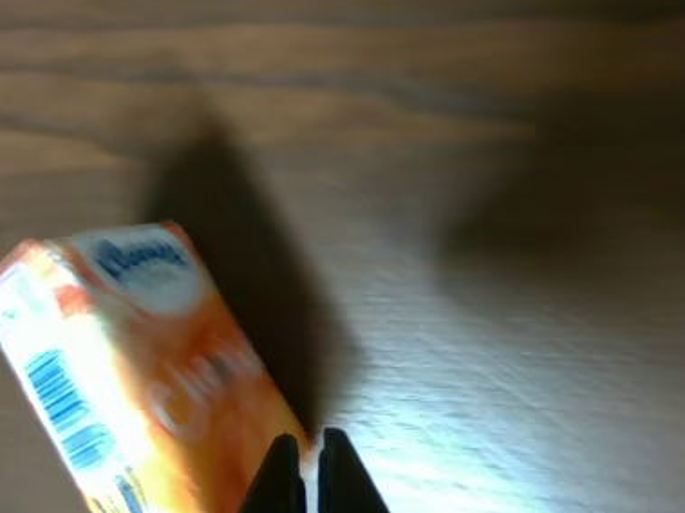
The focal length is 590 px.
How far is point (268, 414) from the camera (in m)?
0.14
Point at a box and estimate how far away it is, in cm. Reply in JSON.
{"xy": [161, 409], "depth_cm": 11.4}
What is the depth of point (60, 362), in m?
0.11
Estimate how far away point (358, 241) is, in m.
0.14
